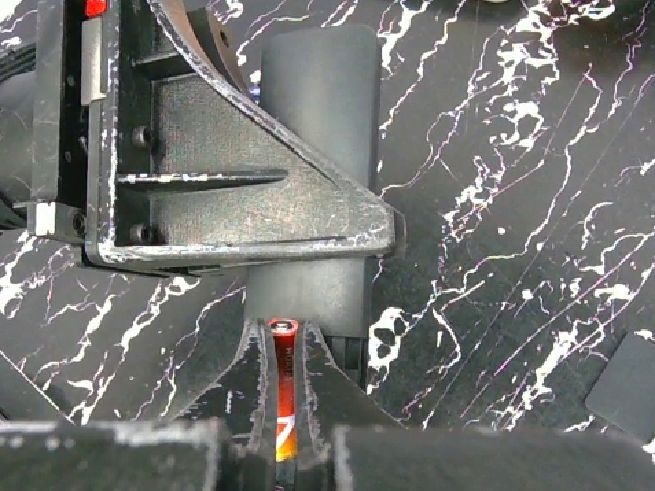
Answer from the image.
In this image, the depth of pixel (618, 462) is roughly 3.4 centimetres.
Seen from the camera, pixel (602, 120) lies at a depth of 40.5 centimetres.
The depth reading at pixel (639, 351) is 33.3 centimetres.
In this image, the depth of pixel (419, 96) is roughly 43.9 centimetres.
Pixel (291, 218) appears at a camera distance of 15.3 centimetres.
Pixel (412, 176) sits 41.2 centimetres from the camera.
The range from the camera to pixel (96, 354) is 39.5 centimetres.
